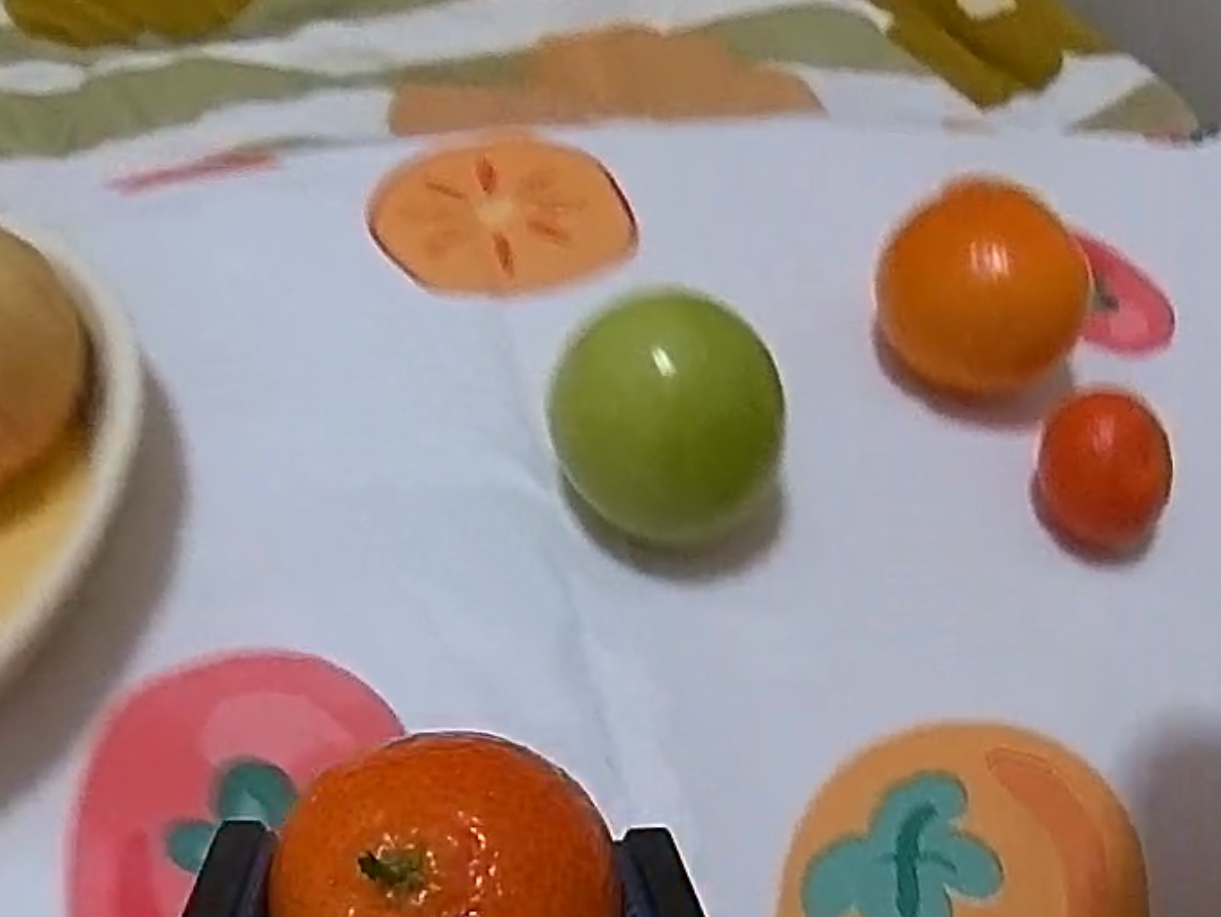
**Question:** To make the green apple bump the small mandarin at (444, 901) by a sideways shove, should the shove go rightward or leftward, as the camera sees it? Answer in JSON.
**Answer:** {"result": "leftward"}

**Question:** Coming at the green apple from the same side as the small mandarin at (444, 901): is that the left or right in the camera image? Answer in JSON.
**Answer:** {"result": "left"}

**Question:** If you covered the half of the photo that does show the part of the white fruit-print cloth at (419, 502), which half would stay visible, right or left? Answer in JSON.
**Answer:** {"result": "right"}

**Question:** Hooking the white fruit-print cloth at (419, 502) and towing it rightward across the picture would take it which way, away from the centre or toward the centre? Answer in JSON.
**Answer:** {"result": "toward the centre"}

